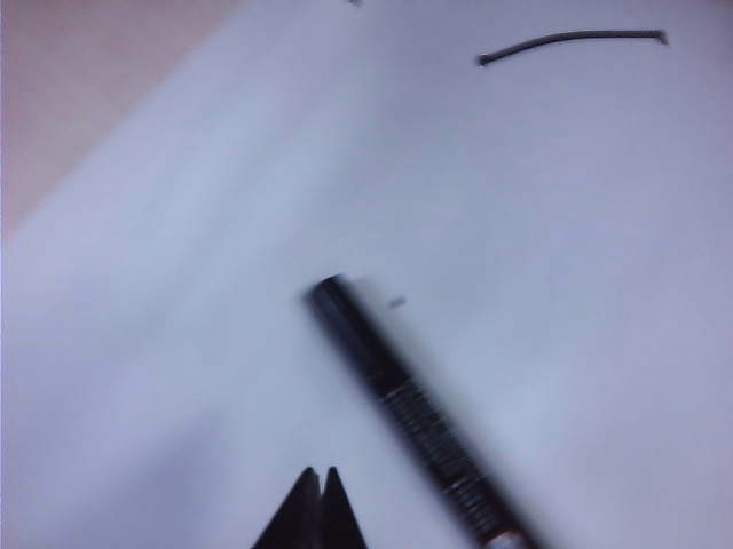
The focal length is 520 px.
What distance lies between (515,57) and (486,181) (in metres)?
0.059

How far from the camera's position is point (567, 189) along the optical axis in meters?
0.203

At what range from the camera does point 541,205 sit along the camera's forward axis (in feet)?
0.661

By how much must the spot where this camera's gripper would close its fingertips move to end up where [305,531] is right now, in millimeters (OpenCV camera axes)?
(-1, 1, -19)

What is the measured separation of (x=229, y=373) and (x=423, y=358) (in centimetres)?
6.9

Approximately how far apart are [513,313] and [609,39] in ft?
0.420

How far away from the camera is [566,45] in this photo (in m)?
0.221

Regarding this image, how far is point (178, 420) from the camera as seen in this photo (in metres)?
0.183

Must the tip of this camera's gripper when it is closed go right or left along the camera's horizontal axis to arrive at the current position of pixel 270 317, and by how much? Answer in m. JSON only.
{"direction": "left", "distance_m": 0.029}

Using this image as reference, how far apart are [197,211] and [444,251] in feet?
0.320

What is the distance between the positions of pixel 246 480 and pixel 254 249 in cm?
8.2

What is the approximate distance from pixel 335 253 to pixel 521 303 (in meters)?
0.072

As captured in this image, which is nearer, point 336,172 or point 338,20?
point 336,172

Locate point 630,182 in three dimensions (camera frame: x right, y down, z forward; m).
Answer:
(0.100, -0.035, 0.203)

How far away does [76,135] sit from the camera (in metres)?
0.216

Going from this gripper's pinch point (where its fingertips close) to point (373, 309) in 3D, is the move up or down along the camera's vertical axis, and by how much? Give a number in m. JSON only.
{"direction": "up", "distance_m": 0.024}

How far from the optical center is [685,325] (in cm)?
18.7

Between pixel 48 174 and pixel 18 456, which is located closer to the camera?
pixel 18 456

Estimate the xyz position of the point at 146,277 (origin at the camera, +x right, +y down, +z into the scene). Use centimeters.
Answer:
(-8.6, 0.2, 19.7)

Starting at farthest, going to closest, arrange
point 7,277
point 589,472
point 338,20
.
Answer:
1. point 338,20
2. point 7,277
3. point 589,472

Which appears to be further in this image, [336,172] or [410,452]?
[336,172]

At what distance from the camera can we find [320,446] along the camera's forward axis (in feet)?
0.587

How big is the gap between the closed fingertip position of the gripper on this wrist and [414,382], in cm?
7.8

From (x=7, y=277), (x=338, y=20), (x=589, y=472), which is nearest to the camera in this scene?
(x=589, y=472)

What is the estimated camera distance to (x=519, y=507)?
172 millimetres

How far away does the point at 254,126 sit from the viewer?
21.4 cm

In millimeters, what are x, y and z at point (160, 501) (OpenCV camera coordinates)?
(-71, 77, 176)
